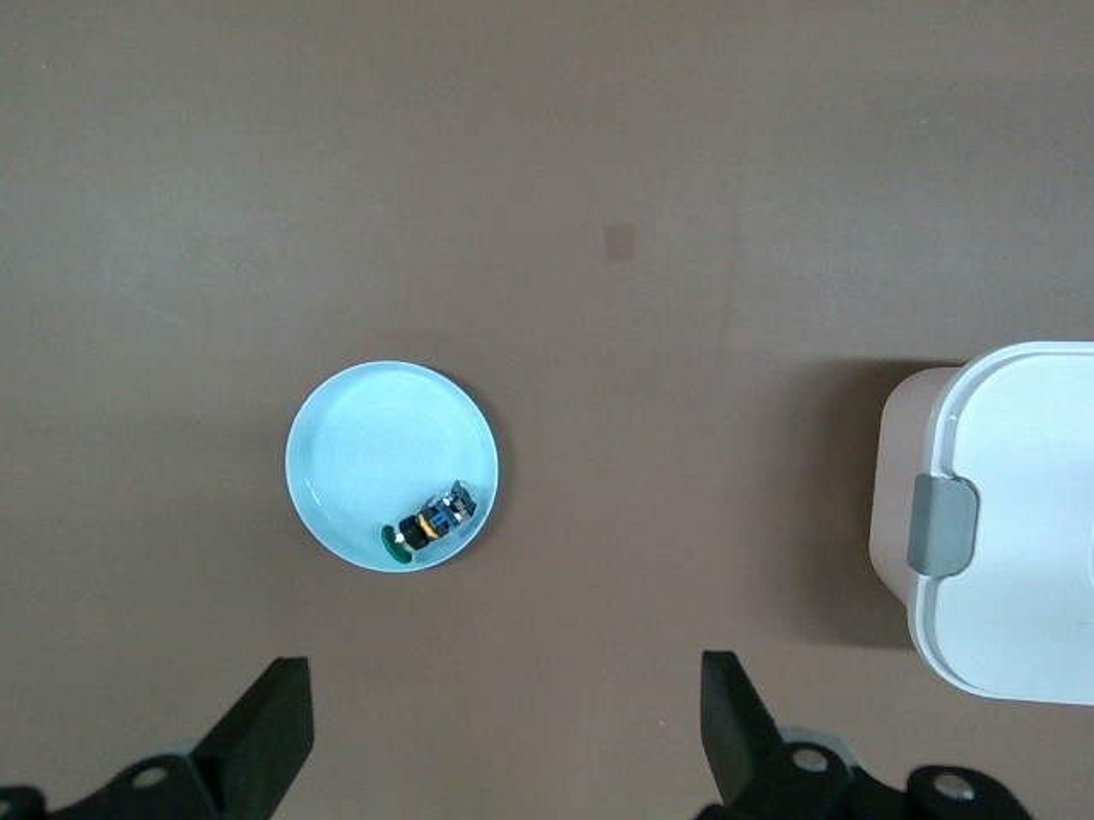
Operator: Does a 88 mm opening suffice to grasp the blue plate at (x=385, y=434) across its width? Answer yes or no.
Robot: No.
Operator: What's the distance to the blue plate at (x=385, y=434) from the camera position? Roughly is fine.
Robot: 581 mm.
